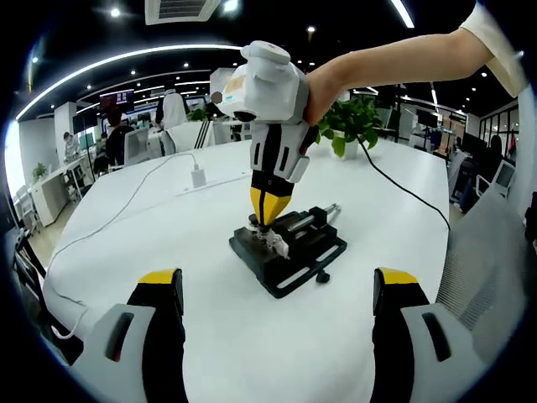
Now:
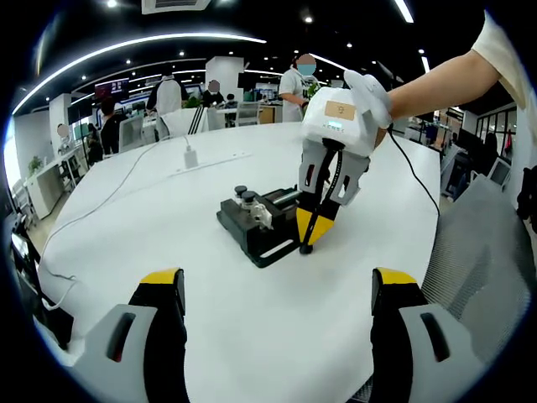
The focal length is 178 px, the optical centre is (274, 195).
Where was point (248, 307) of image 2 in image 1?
[267, 338]
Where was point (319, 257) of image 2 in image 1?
[335, 285]
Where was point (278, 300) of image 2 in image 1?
[296, 330]
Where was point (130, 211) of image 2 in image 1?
[138, 233]
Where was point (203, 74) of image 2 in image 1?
[208, 85]
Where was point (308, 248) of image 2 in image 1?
[325, 277]
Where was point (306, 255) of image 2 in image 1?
[323, 284]
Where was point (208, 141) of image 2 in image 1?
[216, 157]
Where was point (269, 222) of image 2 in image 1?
[286, 253]
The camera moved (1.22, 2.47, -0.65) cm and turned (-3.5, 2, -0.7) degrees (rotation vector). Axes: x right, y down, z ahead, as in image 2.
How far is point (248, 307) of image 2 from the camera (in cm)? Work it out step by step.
Same point in image 1: (267, 338)
Lens distortion: too large to triangulate
Depth by eye ≈ 16.0 cm
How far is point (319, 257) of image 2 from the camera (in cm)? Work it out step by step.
Same point in image 1: (335, 285)
Lens distortion: too large to triangulate
Depth by eye ≈ 22.4 cm
